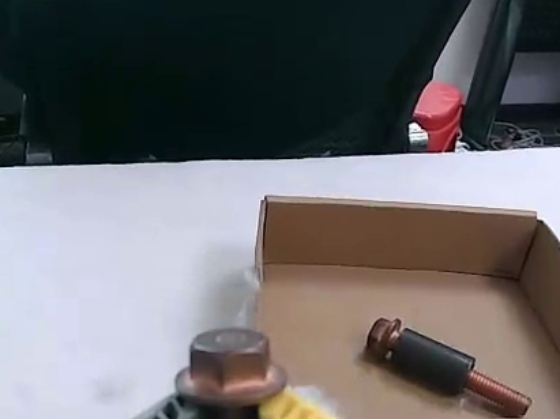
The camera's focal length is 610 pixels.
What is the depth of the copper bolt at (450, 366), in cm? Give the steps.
Actual size ≈ 1.9 cm
Edge pixels: (439, 389), (458, 351)
Size in the image = √((458 - 439)² + (389 - 351)²) = 42 px
Depth = focal length · actual size / size in the image = 610 · 1.9 / 42 = 27.6 cm
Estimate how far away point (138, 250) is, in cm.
35.8
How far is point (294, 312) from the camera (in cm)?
30.9
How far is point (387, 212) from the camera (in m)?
0.331
